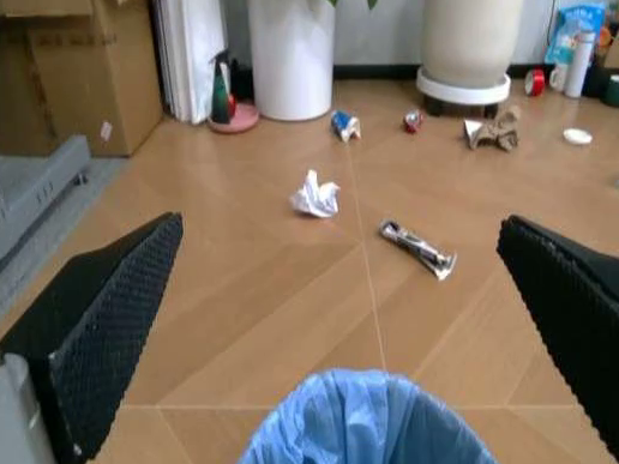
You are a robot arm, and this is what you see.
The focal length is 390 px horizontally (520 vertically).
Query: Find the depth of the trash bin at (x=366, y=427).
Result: 382 mm
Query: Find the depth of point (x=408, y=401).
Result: 378 mm
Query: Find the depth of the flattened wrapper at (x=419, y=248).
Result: 946 mm
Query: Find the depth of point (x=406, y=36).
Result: 1991 mm
